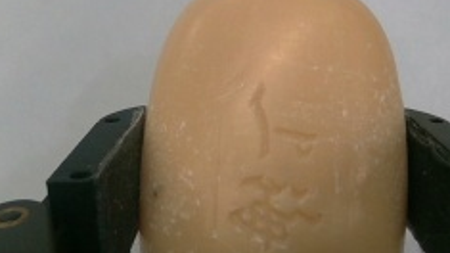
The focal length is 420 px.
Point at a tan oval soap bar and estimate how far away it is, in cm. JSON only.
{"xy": [274, 152], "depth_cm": 7.6}
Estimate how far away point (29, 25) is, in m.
0.149
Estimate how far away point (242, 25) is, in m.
0.083
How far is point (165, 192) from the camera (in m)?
0.080
